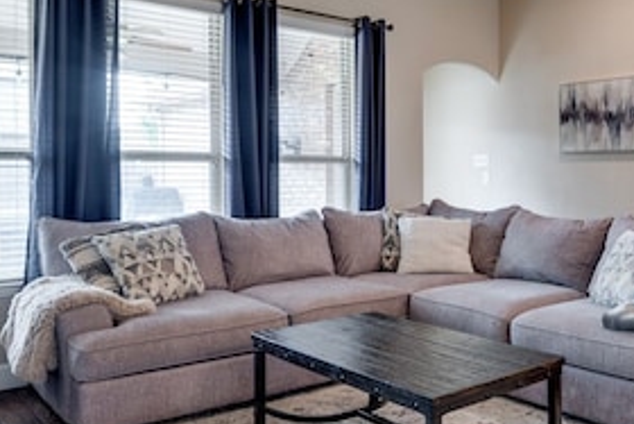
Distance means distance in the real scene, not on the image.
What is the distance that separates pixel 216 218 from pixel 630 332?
8.32ft

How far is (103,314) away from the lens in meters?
3.36

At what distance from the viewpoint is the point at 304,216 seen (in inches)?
188

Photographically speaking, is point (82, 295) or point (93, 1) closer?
point (82, 295)

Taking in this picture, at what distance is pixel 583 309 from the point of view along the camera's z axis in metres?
3.34

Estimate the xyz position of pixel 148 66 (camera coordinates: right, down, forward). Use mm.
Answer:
(-1029, -923, 4553)

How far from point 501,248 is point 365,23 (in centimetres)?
207

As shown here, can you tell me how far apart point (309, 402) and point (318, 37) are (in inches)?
111

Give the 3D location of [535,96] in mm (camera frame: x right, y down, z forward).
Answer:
(1945, -1028, 5869)

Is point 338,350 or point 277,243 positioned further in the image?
point 277,243

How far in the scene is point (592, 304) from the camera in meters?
3.43

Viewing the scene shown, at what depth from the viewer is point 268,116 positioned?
4.83 meters

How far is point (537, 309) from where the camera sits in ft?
11.5

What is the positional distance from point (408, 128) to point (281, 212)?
1.32 m

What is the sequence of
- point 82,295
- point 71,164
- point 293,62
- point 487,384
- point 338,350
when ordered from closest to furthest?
point 487,384, point 338,350, point 82,295, point 71,164, point 293,62

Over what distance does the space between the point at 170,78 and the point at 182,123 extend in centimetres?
30

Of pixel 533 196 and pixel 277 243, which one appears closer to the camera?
pixel 277 243

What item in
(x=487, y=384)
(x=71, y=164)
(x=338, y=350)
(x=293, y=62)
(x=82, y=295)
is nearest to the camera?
(x=487, y=384)

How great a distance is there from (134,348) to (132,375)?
0.40ft

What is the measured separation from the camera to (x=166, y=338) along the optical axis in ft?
11.0

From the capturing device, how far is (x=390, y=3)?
555 cm

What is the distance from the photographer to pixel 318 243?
4.64 meters

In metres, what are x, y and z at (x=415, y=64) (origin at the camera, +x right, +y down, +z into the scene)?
(0.84, -1.24, 5.71)
